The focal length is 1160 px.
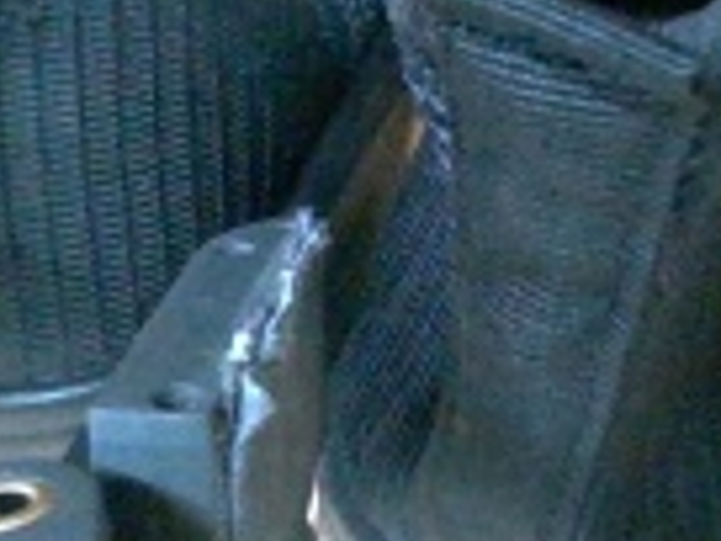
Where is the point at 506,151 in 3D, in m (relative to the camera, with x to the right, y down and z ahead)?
(0.015, -0.012, 0.114)

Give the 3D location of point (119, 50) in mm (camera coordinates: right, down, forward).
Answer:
(-31, -29, 154)

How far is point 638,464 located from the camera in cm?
12.6

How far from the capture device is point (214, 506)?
0.08m

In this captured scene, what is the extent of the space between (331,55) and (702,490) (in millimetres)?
89

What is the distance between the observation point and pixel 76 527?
0.07 meters

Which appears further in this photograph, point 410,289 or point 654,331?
point 410,289

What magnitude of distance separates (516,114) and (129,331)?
75 mm

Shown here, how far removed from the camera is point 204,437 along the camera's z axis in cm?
7.6

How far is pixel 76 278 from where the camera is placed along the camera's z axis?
0.16 metres

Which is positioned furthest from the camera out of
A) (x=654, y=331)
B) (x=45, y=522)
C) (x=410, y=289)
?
(x=410, y=289)

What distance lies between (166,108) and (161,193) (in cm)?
1.2

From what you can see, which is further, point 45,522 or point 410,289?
point 410,289

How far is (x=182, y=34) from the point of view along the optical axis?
0.16 metres

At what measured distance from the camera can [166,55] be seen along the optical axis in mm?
157

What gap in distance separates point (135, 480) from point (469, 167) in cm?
5.4

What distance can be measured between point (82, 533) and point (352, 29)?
4.99 inches

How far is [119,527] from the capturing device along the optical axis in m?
0.08

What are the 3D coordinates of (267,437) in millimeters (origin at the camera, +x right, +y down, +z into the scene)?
(-6, 12, 85)

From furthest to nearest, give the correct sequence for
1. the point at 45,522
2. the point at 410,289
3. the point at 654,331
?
the point at 410,289 → the point at 654,331 → the point at 45,522

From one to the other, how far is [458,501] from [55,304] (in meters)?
0.06

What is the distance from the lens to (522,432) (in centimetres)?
12.6

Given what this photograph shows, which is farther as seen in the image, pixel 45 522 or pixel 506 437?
pixel 506 437
